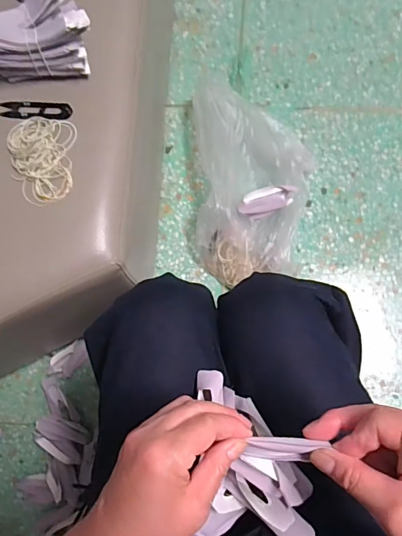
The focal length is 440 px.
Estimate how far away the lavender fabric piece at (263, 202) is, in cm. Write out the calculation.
Edge pixels: (237, 210), (297, 190)
True size: about 12.2 cm
Size in pixels = sqrt((297 - 237)^2 + (210 - 190)^2) = 63 px
Distance = focal length * true size / size in pixels = 440 * 12.2 / 63 = 85.2 cm
